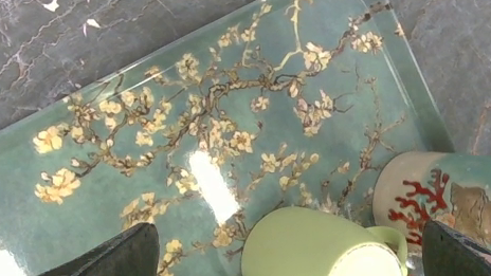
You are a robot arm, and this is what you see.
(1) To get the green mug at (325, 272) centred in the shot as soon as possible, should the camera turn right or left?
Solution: right
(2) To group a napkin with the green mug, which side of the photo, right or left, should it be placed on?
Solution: right
